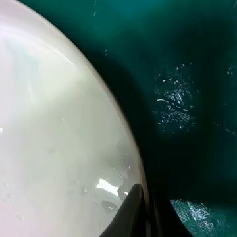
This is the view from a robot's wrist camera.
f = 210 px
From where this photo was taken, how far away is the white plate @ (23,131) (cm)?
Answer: 11.9 cm
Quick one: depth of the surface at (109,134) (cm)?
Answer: 10.0 cm
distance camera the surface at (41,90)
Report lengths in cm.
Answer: 10.9 cm
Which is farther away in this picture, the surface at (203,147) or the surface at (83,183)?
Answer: The surface at (83,183)
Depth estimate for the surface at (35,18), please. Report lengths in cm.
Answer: 10.2 cm
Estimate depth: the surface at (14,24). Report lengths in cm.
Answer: 10.7 cm
